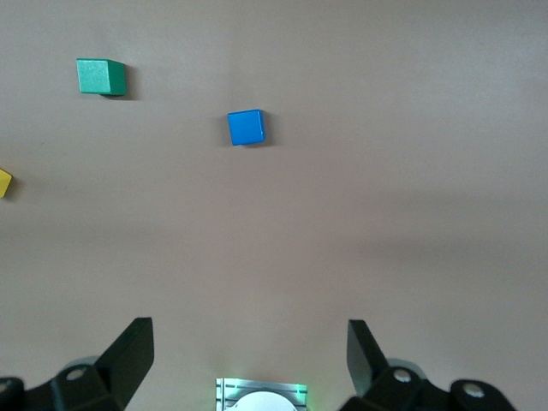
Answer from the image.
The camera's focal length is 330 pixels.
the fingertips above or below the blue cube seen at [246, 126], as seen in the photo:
below
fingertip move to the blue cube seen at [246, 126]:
left: 32 mm / up: 143 mm / forward: 366 mm
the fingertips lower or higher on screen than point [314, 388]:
higher
